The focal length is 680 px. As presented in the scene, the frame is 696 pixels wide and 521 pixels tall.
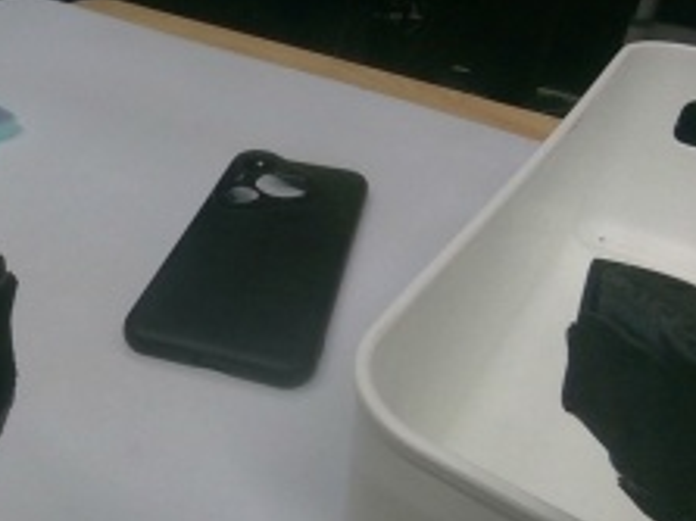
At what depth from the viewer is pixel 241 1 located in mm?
1603

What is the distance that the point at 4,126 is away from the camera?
38.6 cm

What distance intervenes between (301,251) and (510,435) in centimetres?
11.8

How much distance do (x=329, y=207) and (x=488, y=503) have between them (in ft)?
0.791

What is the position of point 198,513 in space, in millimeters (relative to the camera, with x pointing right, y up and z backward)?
(-46, -78, -205)

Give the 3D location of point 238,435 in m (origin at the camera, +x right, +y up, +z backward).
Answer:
(-0.038, -0.060, -0.232)

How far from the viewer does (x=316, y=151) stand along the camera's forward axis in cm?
41.5

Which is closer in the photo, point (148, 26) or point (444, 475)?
point (444, 475)

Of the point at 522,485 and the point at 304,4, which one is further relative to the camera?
the point at 304,4

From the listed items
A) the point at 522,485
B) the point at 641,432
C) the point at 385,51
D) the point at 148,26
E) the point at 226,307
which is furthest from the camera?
the point at 385,51

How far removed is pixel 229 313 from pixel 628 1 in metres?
1.651

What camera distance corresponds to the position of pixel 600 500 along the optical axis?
0.229 meters

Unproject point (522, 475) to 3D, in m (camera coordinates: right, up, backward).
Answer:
(0.055, -0.070, -0.234)

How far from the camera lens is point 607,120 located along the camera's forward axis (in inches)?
12.00

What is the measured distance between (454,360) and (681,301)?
0.129 metres

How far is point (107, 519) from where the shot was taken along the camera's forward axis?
197mm

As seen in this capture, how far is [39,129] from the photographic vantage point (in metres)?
0.404

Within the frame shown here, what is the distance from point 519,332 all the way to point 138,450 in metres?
0.158

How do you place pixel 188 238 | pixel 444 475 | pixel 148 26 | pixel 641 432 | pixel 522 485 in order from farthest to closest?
1. pixel 148 26
2. pixel 188 238
3. pixel 522 485
4. pixel 444 475
5. pixel 641 432

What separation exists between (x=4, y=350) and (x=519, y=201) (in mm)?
160

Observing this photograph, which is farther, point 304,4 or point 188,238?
point 304,4

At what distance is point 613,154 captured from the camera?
0.338m

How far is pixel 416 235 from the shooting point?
350 mm
